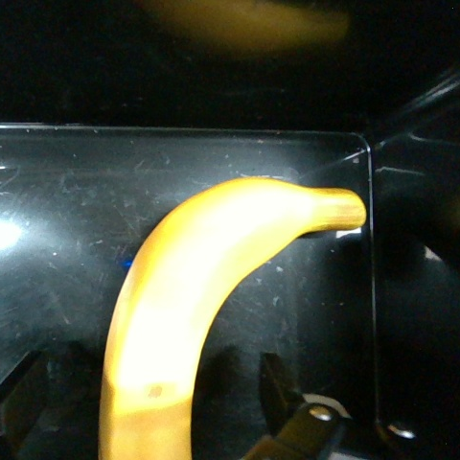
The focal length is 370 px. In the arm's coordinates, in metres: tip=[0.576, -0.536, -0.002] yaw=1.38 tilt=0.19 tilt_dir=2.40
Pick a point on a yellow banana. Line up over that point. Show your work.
Yellow banana: pixel (230, 227)
Going straight down, the gripper lands at: (154, 374)
Offset right in the image ≈ 0.028 m
Offset up in the image ≈ 0.061 m
Image right, in the arm's axes = (cos(yaw), sin(yaw)) = (cos(1.38), sin(1.38)) = (0.190, 0.982)
Image up, in the arm's axes = (-sin(yaw), cos(yaw)) = (-0.982, 0.190)
Move = offset right · image right + offset up · image up = 0.028 · (0.190, 0.982) + 0.061 · (-0.982, 0.190) = (-0.055, 0.039) m
New position = tip + move = (0.576, -0.536) + (-0.055, 0.039) = (0.521, -0.497) m
Distance to move = √((-0.055)² + 0.039²) = 0.067 m
Lined up before moving (within 0.02 m)? 0.067 ≥ 0.02, so no
